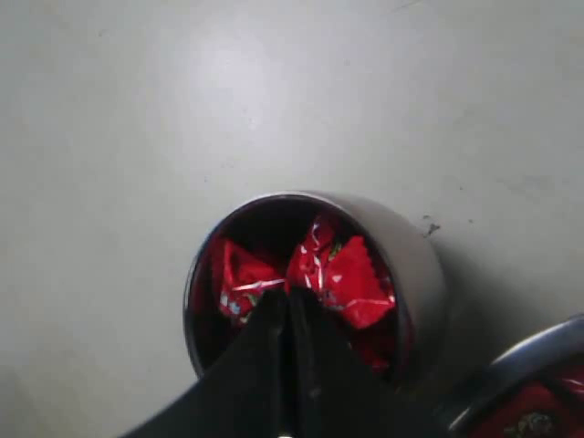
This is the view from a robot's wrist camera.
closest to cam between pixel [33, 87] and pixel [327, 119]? Pixel [327, 119]
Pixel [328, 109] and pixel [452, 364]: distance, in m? 0.121 m
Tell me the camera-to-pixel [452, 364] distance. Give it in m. 0.174 m
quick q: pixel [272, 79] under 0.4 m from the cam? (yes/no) Yes
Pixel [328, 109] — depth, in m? 0.211 m
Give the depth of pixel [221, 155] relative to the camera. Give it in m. 0.236 m
